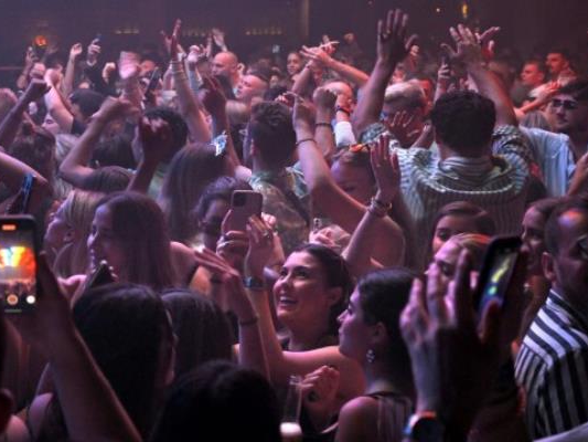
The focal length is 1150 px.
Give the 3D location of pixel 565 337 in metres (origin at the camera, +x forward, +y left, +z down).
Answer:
(3.55, -0.83, 0.36)

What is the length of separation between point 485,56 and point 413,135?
116 cm

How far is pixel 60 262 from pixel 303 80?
3821mm

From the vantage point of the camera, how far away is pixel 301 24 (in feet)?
68.5

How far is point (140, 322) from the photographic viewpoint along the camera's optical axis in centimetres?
293

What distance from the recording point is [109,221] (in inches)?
168

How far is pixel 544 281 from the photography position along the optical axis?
4.53 m

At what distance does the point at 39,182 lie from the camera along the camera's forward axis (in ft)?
14.2

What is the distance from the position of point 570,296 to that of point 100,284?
1.52 metres

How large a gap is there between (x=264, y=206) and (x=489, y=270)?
9.46ft

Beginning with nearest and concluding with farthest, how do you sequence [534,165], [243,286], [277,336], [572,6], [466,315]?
[466,315], [243,286], [277,336], [534,165], [572,6]

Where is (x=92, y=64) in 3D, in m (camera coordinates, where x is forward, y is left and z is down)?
(11.57, 2.03, -1.57)

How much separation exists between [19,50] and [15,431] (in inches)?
697

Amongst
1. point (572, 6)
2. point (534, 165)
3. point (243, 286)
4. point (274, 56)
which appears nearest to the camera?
point (243, 286)

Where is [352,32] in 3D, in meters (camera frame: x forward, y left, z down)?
(20.34, -1.03, -3.32)

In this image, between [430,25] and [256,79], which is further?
[430,25]

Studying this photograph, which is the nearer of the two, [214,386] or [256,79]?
[214,386]

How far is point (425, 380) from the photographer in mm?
2145

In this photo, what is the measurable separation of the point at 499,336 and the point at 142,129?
3039mm

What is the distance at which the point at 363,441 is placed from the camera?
307 cm

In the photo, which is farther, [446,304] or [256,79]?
[256,79]

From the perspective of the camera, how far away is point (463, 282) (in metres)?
2.16

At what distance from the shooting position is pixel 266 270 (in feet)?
14.9
